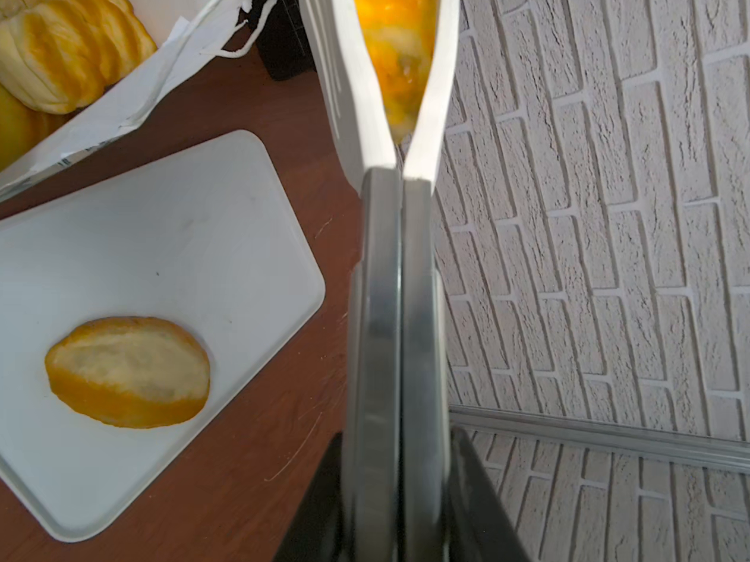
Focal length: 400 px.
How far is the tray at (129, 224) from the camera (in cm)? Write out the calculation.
Real size ~ 27.2 cm
Edges: (41, 205), (219, 412)
Size in pixels = sqrt((219 - 41)**2 + (412 - 205)**2) = 273 px
Depth = focal length * real size / size in pixels = 400 * 27.2 / 273 = 39.9 cm
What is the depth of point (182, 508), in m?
0.438
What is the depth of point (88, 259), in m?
0.391
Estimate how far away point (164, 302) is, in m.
0.442
